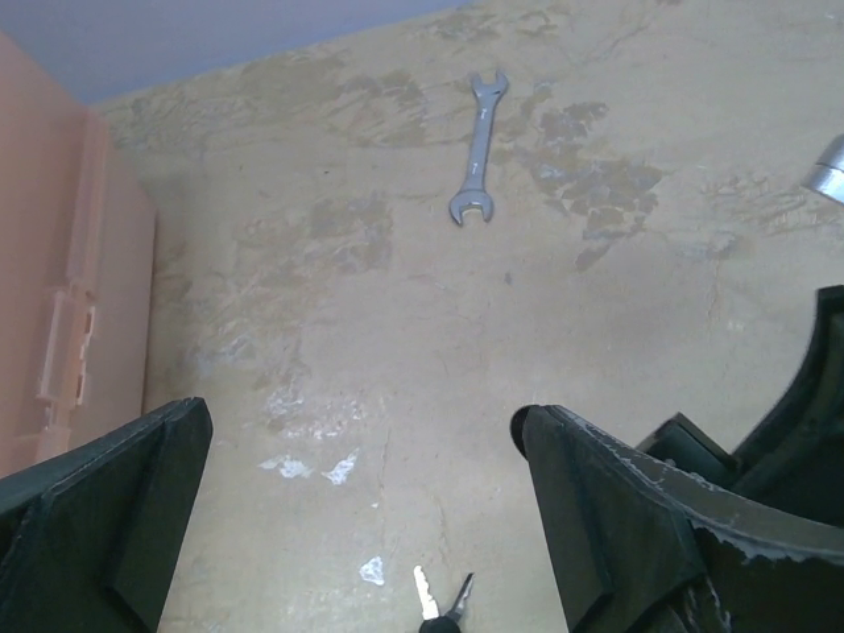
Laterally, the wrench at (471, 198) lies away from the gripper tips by 7 cm to the right.
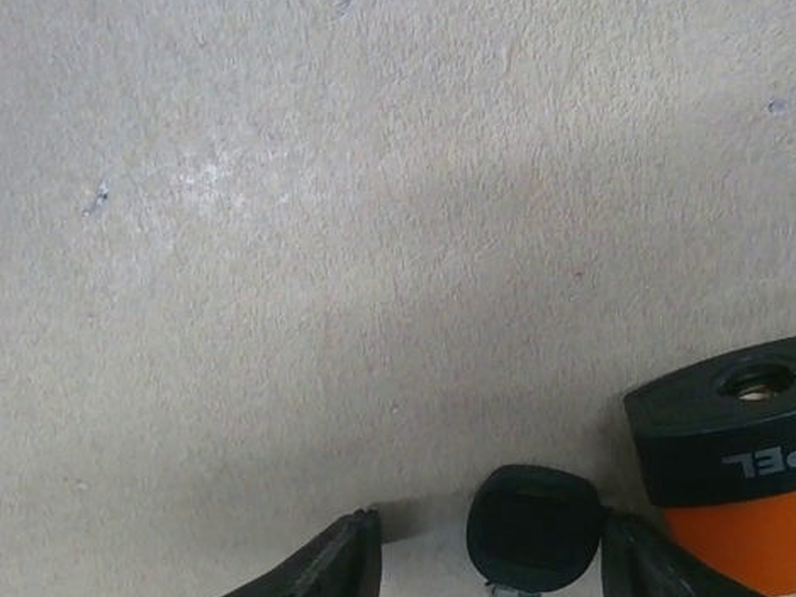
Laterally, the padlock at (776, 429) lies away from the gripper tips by 4 cm to the right.
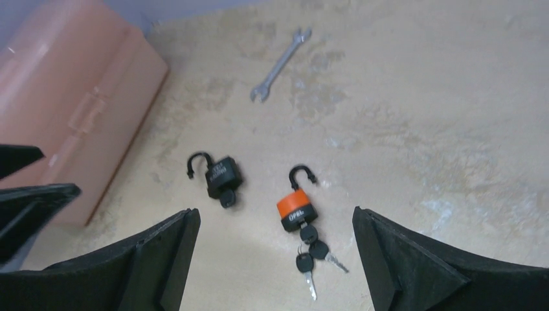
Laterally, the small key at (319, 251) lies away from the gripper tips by 5 cm to the right.
